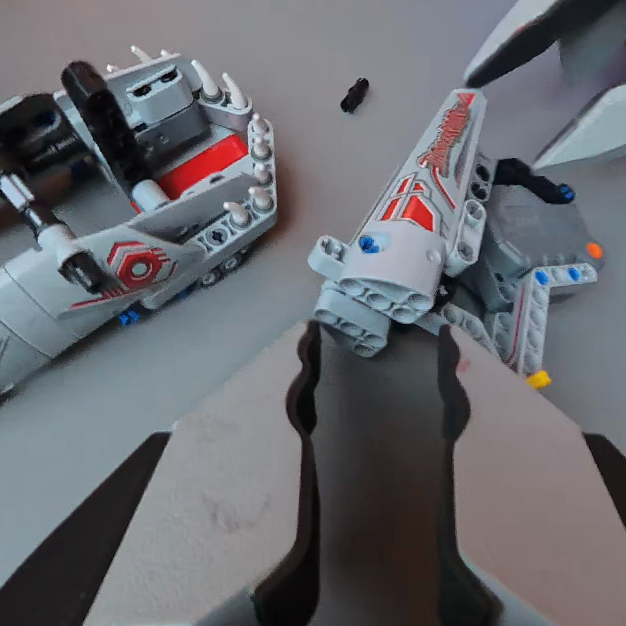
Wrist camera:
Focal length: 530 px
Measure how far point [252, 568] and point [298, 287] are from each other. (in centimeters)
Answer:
Best guess: 11.7 cm.
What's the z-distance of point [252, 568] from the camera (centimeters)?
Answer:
6.8 cm from the camera.
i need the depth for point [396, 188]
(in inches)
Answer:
I'd say 6.0 in.
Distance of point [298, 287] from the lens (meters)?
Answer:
Around 0.177 m.
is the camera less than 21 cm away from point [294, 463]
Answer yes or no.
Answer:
Yes
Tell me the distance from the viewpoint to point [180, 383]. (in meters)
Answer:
I'd estimate 0.156 m.
